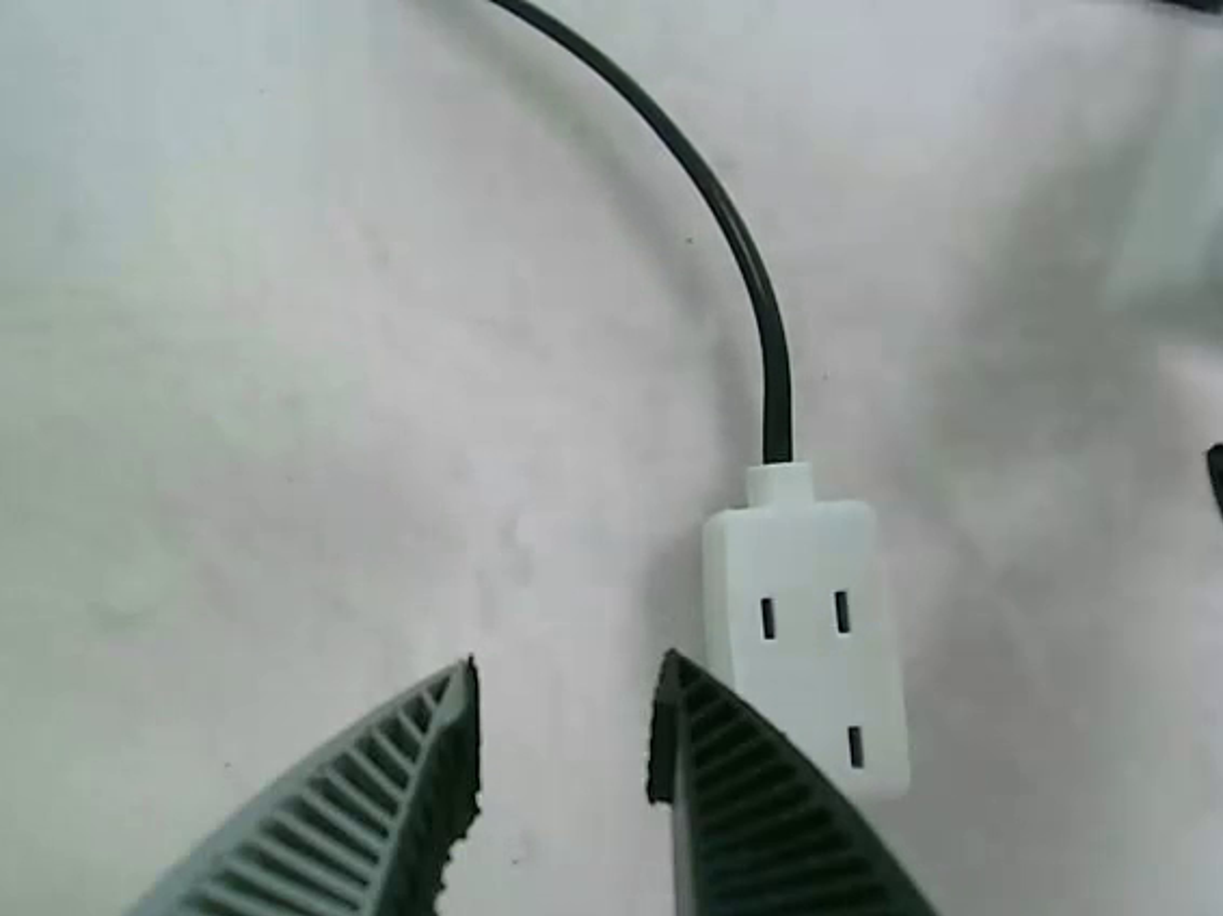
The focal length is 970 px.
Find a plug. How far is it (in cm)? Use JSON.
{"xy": [798, 614], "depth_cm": 15.8}
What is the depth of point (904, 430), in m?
0.17
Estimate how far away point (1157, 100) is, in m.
0.17
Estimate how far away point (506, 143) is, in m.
0.18
